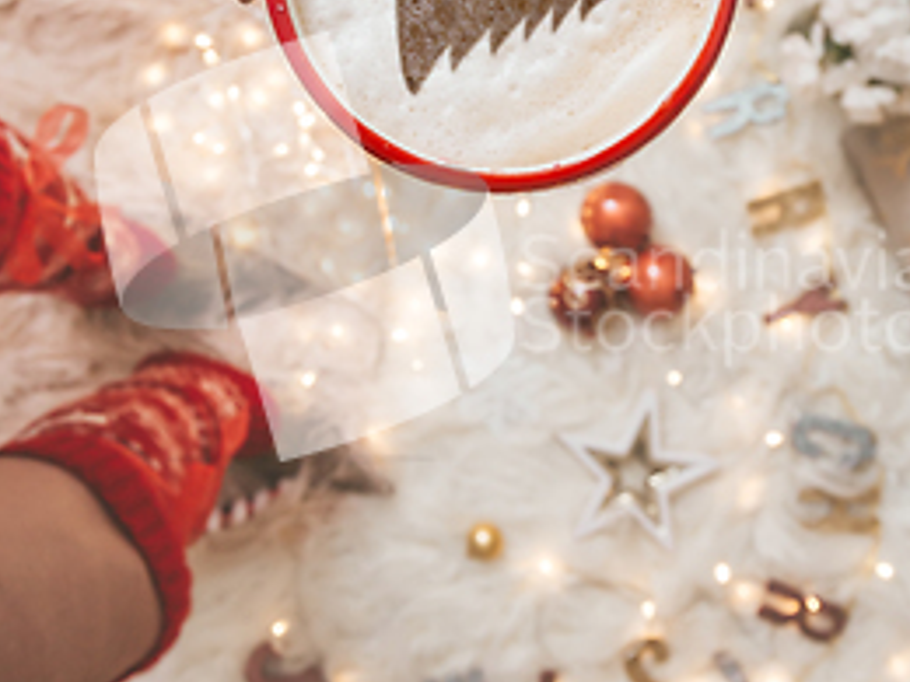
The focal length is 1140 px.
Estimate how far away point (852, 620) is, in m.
0.619
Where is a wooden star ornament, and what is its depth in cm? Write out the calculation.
Position in the image: (635, 477)
Edges: (575, 536), (670, 449)
Span in pixels = √((670 − 575)² + (536 − 449)²) = 129 px
Physical span ≈ 7.0 cm
Depth = focal length × physical span / span in pixels = 1140 × 7.0 / 129 = 61.9 cm
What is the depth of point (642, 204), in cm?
61.5
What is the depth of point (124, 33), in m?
0.641
